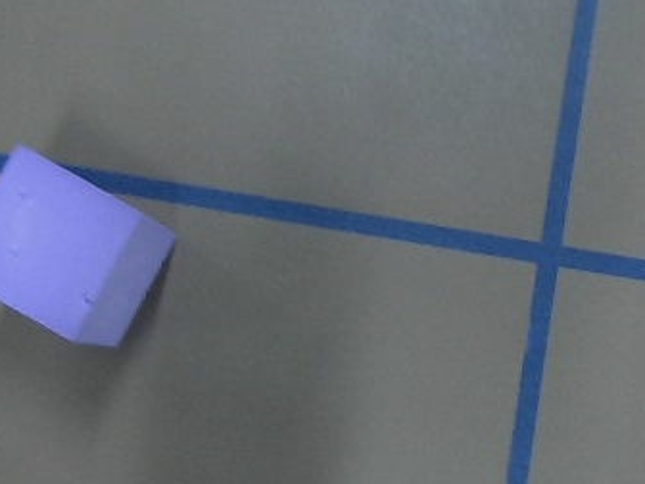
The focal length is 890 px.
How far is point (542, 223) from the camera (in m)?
0.425
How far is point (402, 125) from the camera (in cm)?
43.2
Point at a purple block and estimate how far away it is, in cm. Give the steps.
Position in the image: (71, 258)
Endpoints: (26, 316), (98, 189)
Size in pixels = √((98 − 26)² + (316 − 189)²) = 146 px
Physical size ≈ 6.1 cm
Distance = focal length × physical size ÷ size in pixels = 890 × 6.1 ÷ 146 = 37.2 cm
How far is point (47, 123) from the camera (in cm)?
43.8
